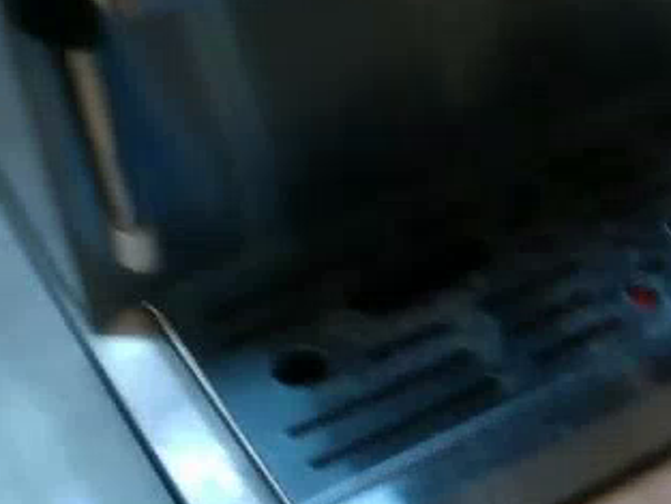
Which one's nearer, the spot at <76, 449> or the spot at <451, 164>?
The spot at <76, 449> is closer to the camera.

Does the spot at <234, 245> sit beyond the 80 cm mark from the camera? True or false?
False.

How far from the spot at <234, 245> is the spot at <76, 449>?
Around 9.1 cm, point to point.

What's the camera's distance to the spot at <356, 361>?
Close to 41.9 cm.

